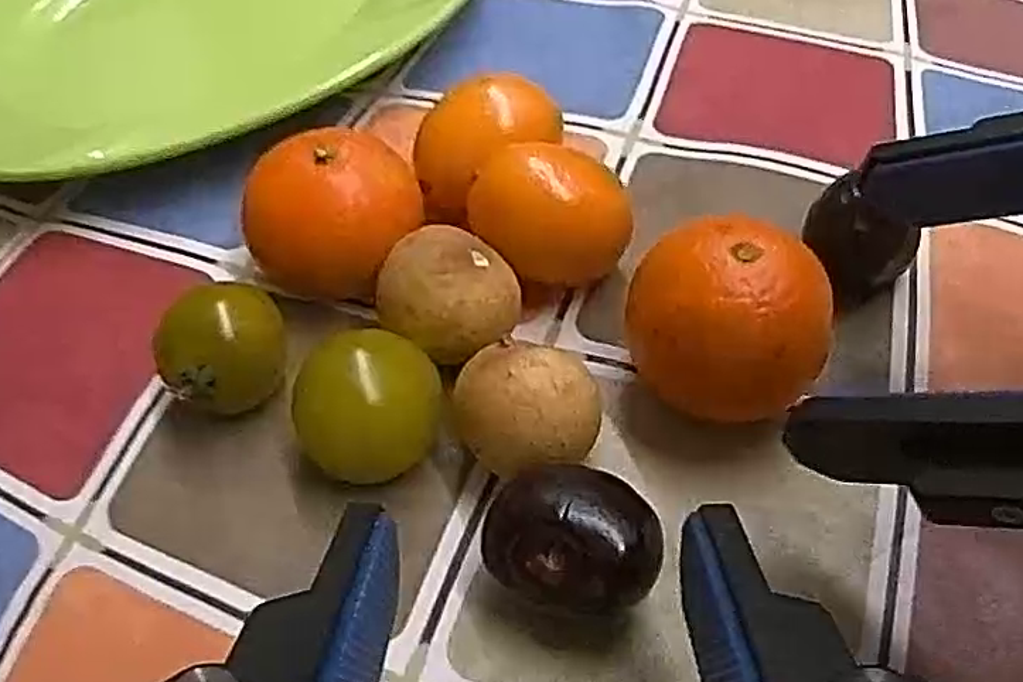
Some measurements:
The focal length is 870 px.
Q: What's the orange at pixel (x=725, y=304)'s width?
A: 0.039 meters
Q: I'm about to grab the dark round fruit at pixel (x=575, y=541). How wide is it?
A: 0.029 meters
Q: Which is at a greater distance from the camera, the green plate at pixel (x=212, y=10) or the dark round fruit at pixel (x=575, y=541)?
A: the green plate
Q: Along the viewing direction, how far away is the orange at pixel (x=725, y=304)?
A: 0.151 meters
